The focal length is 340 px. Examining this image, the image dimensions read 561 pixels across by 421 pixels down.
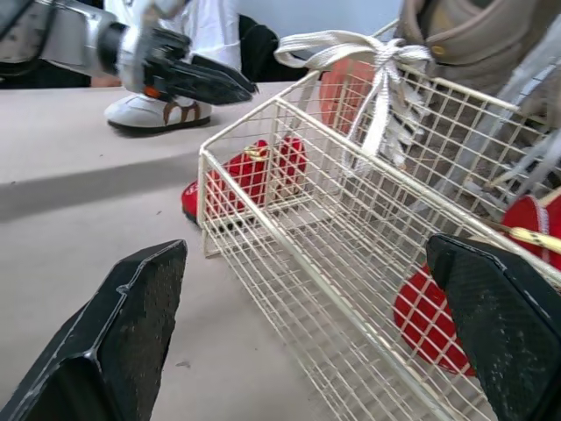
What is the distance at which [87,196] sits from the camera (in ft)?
1.158

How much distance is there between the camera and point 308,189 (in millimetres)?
382

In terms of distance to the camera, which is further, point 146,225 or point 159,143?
point 159,143

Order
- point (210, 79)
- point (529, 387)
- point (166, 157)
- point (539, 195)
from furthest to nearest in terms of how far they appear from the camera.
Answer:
point (166, 157) > point (210, 79) > point (539, 195) > point (529, 387)

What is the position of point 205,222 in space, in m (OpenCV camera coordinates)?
(-0.062, 0.007, 0.289)

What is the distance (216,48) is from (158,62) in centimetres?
57.0

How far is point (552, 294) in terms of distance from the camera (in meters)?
0.063

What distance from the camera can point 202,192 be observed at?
26.7 centimetres

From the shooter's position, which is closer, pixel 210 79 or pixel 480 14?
pixel 480 14

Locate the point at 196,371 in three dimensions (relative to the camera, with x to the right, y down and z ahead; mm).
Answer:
(-55, 104, 226)

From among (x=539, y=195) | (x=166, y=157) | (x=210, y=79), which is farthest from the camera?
(x=166, y=157)

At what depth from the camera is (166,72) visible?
29.2cm

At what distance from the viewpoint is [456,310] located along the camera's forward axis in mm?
87

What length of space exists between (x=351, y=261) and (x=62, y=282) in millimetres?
246

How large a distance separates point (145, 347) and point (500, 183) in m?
0.220

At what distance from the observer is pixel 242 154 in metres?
0.315

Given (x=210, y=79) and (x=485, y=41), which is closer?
(x=485, y=41)

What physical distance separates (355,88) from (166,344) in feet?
0.856

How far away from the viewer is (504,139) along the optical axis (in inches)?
8.17

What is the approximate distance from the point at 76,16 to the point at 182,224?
0.202m

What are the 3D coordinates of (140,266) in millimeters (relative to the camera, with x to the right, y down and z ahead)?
(-30, 11, 75)

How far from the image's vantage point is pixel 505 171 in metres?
0.209

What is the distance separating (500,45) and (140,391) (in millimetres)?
239
